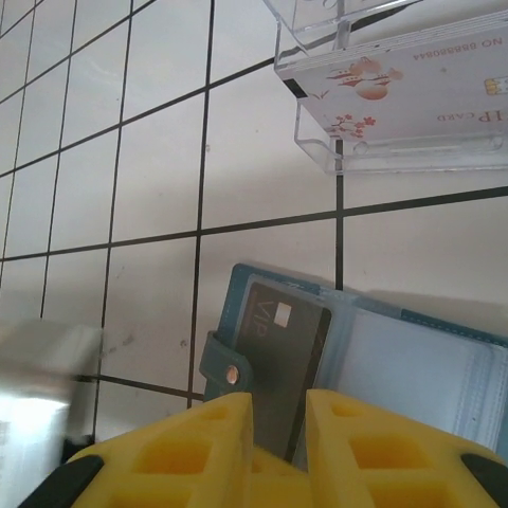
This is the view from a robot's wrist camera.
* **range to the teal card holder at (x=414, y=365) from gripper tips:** 8.8 centimetres
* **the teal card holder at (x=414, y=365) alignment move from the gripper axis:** right: 5.4 centimetres and down: 3.7 centimetres
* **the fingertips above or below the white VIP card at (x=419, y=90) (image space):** below
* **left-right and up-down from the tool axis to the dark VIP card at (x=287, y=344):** right: 0.6 centimetres and down: 5.5 centimetres
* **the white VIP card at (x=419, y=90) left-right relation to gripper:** right
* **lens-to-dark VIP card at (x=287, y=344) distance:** 20.2 centimetres
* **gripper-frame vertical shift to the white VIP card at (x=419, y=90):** up: 5.9 centimetres
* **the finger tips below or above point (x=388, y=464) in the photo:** above
